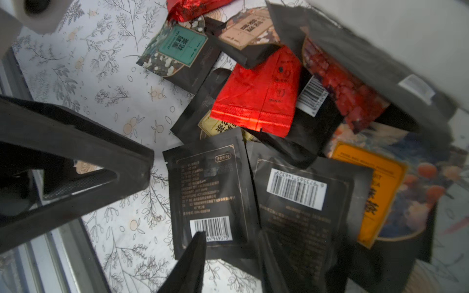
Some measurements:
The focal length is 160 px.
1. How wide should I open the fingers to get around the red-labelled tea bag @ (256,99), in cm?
I'd estimate 5.0 centimetres.
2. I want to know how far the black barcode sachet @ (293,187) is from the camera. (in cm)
About 11.0 centimetres.
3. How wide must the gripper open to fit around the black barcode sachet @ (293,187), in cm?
It measures about 1.6 centimetres.
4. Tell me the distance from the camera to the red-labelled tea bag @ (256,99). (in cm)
That's 10.9 centimetres.
